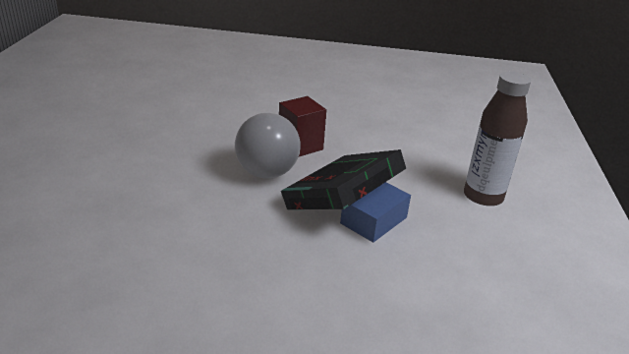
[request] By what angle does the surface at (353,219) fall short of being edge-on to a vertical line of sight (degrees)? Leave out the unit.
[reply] 0
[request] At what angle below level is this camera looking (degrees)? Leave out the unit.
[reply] 33
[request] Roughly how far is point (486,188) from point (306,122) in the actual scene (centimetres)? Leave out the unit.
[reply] 21.2
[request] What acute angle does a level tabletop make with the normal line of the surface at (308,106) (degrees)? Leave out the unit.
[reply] 90
